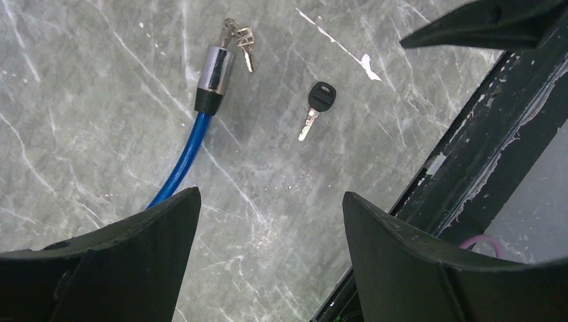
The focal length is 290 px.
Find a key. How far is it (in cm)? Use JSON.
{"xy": [243, 33], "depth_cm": 27.2}
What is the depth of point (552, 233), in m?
0.386
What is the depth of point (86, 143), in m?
0.269
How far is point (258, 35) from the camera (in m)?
0.280
